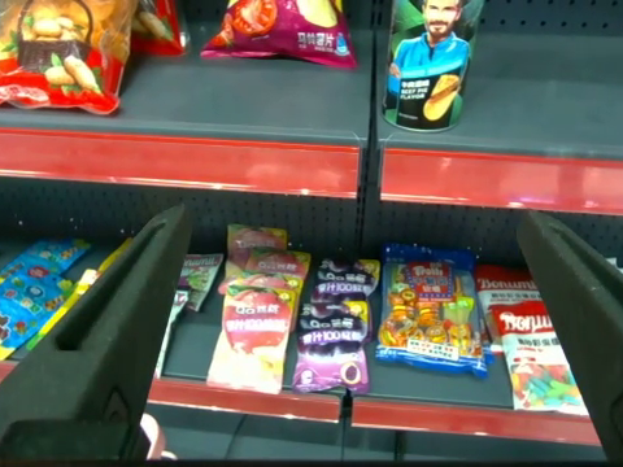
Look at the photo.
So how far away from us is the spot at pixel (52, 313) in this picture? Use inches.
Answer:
The depth is 27.8 inches.
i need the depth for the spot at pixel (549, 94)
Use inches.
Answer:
It's 15.8 inches away.
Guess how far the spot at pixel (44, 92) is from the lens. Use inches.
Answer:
About 14.8 inches from the camera.
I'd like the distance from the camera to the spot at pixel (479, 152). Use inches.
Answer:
The spot at pixel (479, 152) sits about 12.6 inches away.
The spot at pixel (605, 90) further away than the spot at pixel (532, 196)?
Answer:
Yes.
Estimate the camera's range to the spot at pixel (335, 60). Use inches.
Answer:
About 17.7 inches.
